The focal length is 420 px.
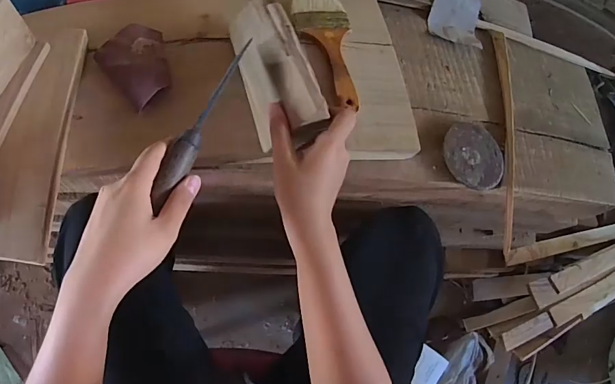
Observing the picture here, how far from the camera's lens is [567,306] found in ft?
2.58

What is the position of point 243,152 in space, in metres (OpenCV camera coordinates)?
(-0.069, -0.043, 0.458)

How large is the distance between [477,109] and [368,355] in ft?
1.31

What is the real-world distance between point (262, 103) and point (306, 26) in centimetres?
14.4

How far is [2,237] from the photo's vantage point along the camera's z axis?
0.35 metres

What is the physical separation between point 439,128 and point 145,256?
425 millimetres

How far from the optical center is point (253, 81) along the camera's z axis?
1.487 feet

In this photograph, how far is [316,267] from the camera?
391 millimetres

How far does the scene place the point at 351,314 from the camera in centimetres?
39.4

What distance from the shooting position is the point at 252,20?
1.467 ft

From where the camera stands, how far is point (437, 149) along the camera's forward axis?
0.55 meters

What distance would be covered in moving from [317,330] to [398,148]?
244 millimetres

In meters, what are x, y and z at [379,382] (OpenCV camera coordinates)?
(0.078, 0.185, 0.385)

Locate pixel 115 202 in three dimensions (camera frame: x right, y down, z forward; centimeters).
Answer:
(-14.7, 0.6, 30.1)

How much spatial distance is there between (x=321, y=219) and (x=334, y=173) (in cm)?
4.5

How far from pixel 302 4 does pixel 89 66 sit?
284mm

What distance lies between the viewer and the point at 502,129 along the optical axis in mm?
592

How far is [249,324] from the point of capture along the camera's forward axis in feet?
3.32
